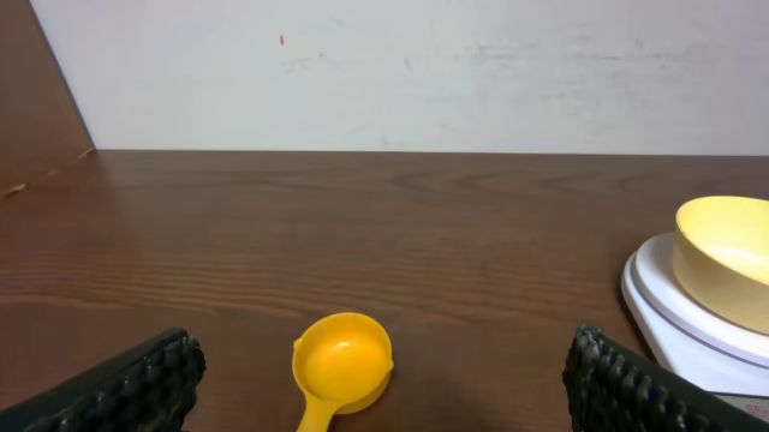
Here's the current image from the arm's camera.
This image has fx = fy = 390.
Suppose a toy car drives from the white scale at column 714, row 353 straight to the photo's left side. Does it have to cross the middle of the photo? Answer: yes
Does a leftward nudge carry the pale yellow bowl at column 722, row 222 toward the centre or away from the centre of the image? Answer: toward the centre
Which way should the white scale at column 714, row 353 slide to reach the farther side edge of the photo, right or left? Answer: left
